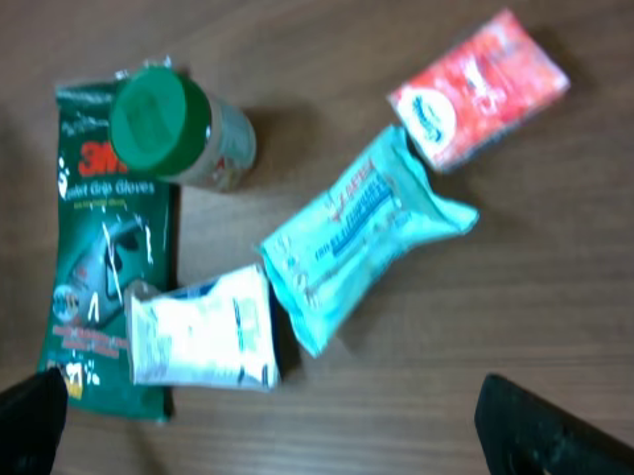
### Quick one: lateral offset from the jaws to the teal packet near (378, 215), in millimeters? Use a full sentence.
Relative to the jaws, the side-to-side position of the teal packet near (378, 215) is 56 millimetres right.

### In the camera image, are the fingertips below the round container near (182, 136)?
Yes.

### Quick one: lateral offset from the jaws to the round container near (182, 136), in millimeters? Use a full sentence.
Relative to the jaws, the side-to-side position of the round container near (182, 136) is 52 millimetres left.

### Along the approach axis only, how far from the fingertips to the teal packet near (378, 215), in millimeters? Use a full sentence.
The axial distance from the jaws to the teal packet near (378, 215) is 140 millimetres.

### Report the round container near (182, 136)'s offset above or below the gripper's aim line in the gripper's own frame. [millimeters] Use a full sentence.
From the hand camera's perspective, the round container near (182, 136) is offset from the gripper centerline by 20 millimetres up.

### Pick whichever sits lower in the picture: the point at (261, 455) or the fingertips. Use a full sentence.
The point at (261, 455) is lower in the picture.

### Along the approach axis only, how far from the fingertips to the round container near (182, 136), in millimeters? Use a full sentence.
The along-axis distance from the fingertips to the round container near (182, 136) works out to 179 millimetres.

